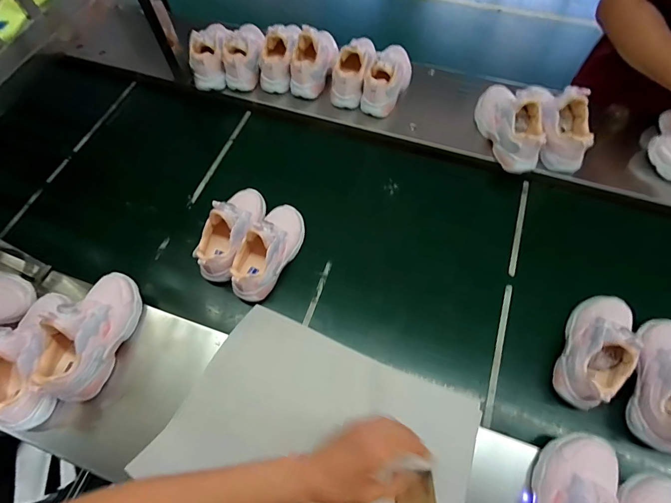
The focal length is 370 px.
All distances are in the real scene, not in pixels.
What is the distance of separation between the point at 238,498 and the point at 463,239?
1.727ft

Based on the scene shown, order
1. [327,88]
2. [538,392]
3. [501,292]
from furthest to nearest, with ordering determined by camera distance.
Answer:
[327,88] → [501,292] → [538,392]

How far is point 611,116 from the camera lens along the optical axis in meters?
0.717

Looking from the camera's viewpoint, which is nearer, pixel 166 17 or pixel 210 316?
pixel 166 17

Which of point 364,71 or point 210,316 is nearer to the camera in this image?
point 364,71

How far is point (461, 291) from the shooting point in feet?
2.107

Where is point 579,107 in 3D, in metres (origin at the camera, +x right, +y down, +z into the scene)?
(0.449, -0.265, 0.682)

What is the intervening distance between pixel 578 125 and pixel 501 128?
14.6 centimetres

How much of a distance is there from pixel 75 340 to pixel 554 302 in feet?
2.644

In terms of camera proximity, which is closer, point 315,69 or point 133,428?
point 133,428

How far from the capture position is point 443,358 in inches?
23.97

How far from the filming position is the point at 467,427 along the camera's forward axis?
1.694 feet

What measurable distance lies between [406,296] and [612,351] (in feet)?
1.026

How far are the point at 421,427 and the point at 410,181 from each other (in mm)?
459

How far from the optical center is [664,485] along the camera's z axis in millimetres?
463

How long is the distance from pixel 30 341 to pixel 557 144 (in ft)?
2.996

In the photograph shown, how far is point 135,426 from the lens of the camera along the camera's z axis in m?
0.534

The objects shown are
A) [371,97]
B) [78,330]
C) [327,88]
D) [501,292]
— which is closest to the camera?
[78,330]

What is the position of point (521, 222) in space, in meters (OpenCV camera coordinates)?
(0.357, -0.055, 0.713)

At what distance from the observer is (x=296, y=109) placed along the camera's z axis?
2.822ft

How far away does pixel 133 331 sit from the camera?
60.4 cm

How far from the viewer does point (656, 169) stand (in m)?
0.718

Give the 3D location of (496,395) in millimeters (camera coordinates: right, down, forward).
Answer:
(251, 225, 578)
